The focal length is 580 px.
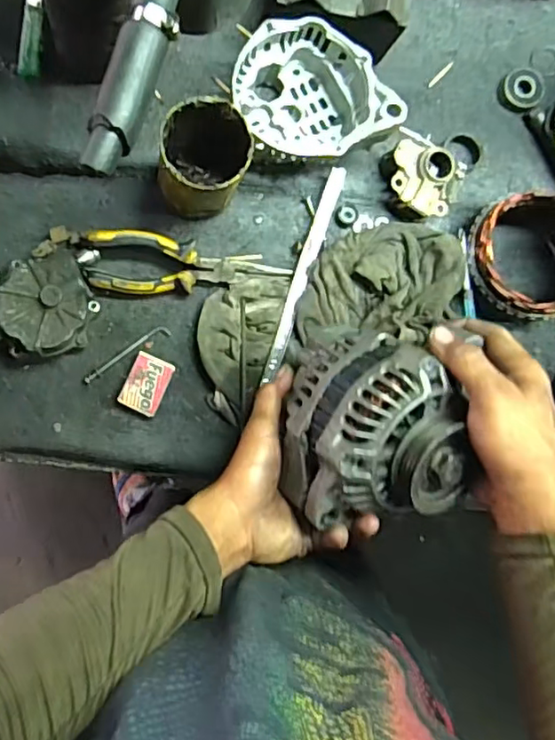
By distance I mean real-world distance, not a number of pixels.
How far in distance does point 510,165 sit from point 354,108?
0.18m

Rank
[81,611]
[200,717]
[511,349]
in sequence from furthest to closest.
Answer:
[511,349]
[81,611]
[200,717]

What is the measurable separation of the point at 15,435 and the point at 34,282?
151mm

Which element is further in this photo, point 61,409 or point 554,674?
point 61,409

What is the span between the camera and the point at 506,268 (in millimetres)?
627

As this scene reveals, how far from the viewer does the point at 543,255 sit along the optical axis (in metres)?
0.64

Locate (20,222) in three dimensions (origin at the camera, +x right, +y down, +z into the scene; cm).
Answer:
(-25.0, -14.3, 52.6)

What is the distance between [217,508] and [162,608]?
0.259 feet

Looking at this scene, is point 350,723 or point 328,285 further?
point 328,285

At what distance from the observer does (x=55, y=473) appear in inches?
52.94

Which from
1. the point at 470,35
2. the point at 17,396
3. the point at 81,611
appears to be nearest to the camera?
the point at 81,611

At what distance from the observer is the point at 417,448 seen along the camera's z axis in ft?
1.35

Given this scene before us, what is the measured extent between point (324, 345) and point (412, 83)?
0.32 metres

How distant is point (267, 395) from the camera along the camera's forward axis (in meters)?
0.49

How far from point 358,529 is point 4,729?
10.18 inches

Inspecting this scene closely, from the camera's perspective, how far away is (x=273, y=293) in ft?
1.85

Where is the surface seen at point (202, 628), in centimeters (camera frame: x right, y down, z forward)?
(-5.5, 17.9, 42.0)

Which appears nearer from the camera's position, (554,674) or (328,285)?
(554,674)

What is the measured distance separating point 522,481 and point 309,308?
236 millimetres

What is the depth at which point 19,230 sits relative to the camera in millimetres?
527

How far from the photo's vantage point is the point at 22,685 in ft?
1.10

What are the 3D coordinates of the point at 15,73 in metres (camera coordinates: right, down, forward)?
(-0.258, -0.293, 0.522)

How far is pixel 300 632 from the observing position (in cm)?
40.8
